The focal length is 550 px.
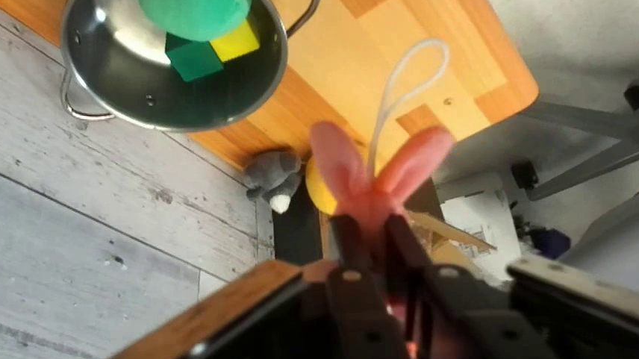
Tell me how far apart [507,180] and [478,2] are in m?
1.363

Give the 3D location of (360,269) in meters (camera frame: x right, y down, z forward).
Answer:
(0.010, 0.022, 0.135)

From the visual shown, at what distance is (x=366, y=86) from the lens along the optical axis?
1.481ft

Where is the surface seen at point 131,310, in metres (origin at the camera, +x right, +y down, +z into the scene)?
(-0.112, 0.078, 0.319)

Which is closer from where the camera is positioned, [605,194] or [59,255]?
[59,255]

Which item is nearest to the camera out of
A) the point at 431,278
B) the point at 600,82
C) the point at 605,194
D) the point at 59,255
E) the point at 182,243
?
the point at 431,278

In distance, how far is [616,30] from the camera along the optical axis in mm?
1286

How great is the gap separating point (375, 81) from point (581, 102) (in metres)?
1.208

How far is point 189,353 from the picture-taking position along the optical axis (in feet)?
0.297

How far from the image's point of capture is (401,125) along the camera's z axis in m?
0.492

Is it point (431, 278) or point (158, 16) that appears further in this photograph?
point (158, 16)

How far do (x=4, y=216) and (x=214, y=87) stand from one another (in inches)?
6.00

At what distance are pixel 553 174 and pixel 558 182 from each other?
0.207 m

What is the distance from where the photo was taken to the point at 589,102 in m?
1.471

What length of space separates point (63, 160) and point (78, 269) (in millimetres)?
68

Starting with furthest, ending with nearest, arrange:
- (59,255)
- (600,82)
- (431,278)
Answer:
1. (600,82)
2. (59,255)
3. (431,278)

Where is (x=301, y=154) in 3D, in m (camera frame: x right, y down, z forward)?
(-0.017, -0.023, 0.494)

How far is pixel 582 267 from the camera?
911 mm

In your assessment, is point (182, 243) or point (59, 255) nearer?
point (59, 255)

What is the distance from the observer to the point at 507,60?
0.443 m

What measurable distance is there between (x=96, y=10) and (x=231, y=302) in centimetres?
27.3

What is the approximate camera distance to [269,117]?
45.0 centimetres

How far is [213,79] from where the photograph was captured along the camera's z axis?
366 mm
